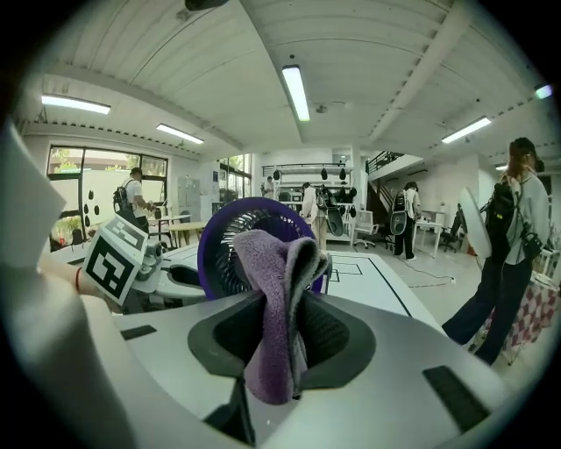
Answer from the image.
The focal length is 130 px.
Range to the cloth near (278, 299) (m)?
It's about 0.08 m away.
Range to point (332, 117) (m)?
It's about 2.23 m away.
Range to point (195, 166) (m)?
It's about 3.89 m away.
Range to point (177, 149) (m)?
It's about 3.16 m away.
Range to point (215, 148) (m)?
It's about 3.68 m away.
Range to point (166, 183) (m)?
It's about 3.28 m away.
